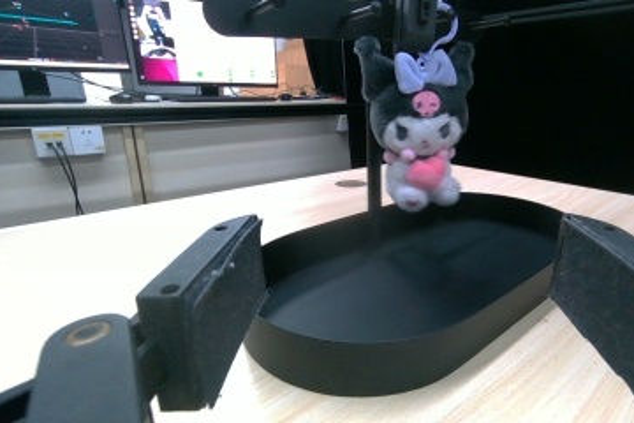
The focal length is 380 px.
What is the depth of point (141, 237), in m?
0.38
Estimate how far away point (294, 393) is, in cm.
18.3
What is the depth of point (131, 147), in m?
1.22
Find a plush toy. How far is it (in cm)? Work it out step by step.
Position in the image: (414, 89)
Endpoints: (413, 59), (413, 210)
Apparent size = 210 - 59 = 151 px
Physical size ~ 11.1 cm
Distance = focal length * physical size / apparent size = 380 * 11.1 / 151 = 27.9 cm
